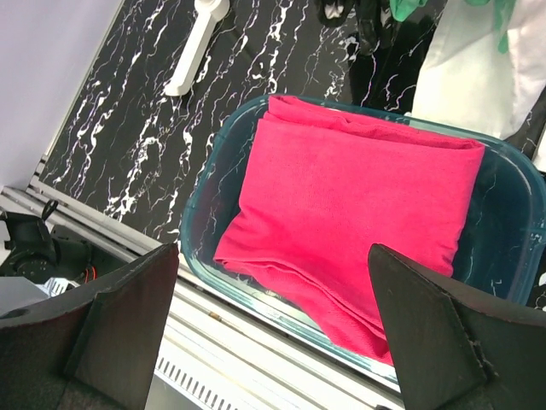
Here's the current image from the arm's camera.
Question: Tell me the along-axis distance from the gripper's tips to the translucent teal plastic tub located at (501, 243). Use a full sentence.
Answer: Measured along the approach axis, the fingertips are short of the translucent teal plastic tub by 4.5 inches.

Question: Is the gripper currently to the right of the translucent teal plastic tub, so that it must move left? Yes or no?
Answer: No

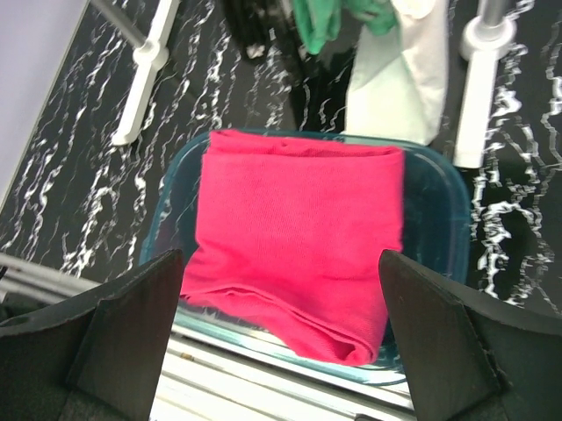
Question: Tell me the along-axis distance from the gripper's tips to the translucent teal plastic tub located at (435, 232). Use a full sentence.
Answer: Measured along the approach axis, the fingertips are short of the translucent teal plastic tub by 6.4 inches.

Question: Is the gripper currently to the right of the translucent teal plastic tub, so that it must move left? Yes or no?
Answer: No

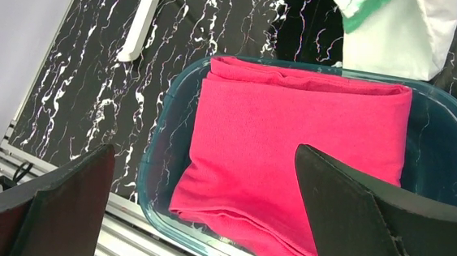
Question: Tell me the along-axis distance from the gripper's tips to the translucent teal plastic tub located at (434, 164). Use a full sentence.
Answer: Measured along the approach axis, the fingertips are short of the translucent teal plastic tub by 4.1 inches.

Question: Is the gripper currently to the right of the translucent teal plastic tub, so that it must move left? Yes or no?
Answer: No

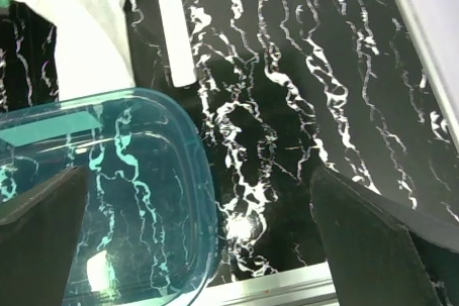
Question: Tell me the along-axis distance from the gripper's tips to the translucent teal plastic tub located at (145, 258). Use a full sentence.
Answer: Measured along the approach axis, the fingertips are short of the translucent teal plastic tub by 4.2 inches.

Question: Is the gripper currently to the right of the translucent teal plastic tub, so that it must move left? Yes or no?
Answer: Yes

